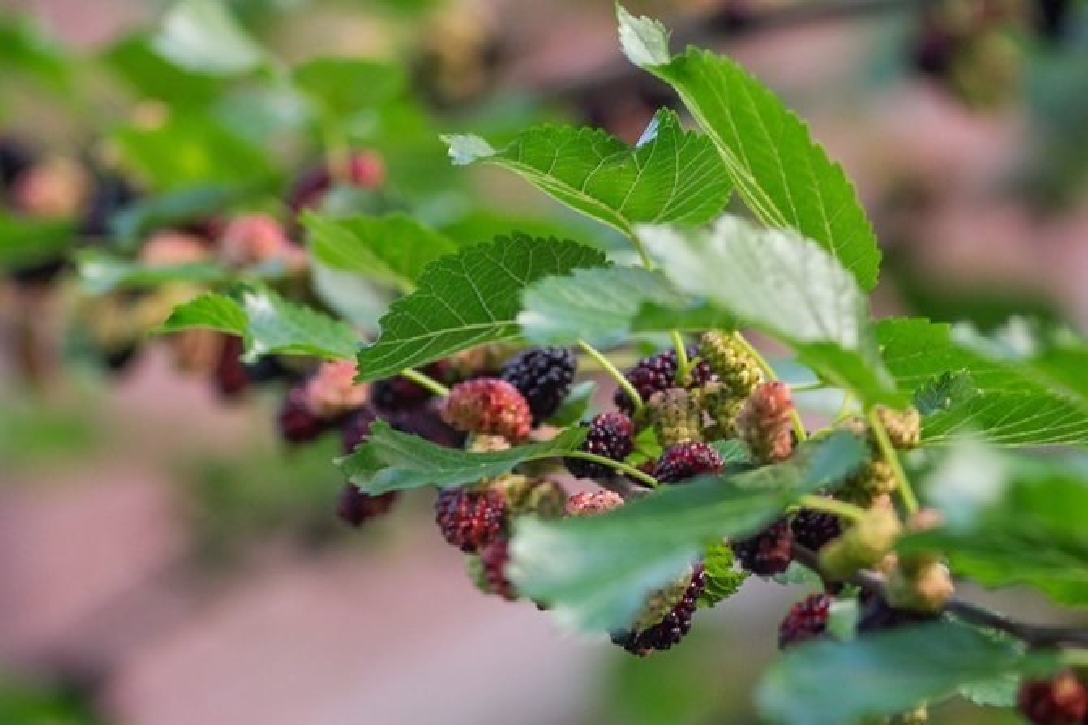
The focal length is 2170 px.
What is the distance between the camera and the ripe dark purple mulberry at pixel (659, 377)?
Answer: It's 48.1 cm away.
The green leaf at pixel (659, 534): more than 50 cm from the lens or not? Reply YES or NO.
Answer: NO.
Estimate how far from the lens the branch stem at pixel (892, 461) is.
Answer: Looks like 40.5 cm.
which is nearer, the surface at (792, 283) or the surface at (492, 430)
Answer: the surface at (792, 283)
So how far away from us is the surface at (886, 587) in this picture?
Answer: Its depth is about 39.8 cm.
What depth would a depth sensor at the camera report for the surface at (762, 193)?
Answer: The depth is 44.2 cm.
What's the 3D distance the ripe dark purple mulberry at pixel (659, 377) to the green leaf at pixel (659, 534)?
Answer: About 11.5 cm apart.
